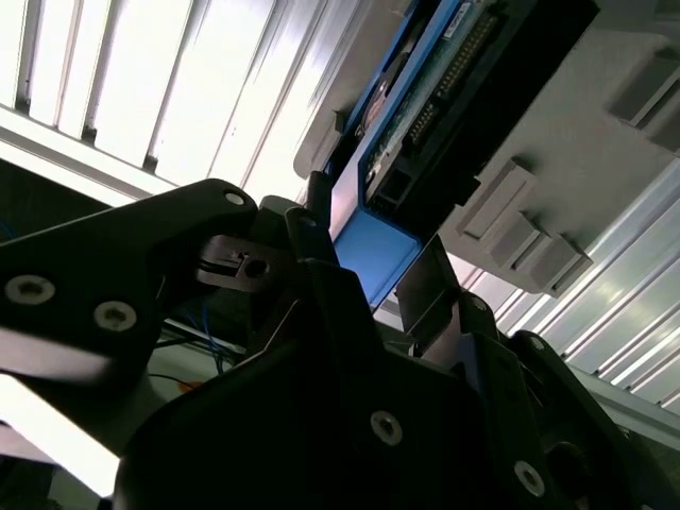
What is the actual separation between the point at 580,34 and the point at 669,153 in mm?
221

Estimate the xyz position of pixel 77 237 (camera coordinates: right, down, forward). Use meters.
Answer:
(-0.047, -0.003, 0.075)

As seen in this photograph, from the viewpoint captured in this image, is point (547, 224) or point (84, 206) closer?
point (547, 224)

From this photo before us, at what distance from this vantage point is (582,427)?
9.7cm

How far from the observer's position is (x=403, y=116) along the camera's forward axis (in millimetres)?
126

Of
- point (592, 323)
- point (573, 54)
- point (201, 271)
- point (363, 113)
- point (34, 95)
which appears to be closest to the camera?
point (201, 271)

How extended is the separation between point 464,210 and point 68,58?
25.7cm

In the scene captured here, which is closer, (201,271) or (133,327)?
(133,327)

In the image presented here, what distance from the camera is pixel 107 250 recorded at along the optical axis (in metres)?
0.075

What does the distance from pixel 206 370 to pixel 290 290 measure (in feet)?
4.419

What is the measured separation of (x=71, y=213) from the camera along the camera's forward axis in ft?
3.997

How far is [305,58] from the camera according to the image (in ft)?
0.784

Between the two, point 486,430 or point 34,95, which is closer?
point 486,430

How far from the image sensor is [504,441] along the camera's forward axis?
72mm

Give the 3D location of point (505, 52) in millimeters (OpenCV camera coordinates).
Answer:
(39, -47, 97)

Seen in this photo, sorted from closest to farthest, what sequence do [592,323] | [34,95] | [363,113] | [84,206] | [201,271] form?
[201,271], [363,113], [34,95], [592,323], [84,206]

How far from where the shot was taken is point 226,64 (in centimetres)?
24.1

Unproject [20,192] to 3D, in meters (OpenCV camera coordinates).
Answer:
(-0.915, -0.172, 1.195)

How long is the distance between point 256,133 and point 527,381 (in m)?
0.212

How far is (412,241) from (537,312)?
256mm

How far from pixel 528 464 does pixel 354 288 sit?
45 mm

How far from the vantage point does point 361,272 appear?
12.5 cm

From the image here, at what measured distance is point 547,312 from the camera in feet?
1.085
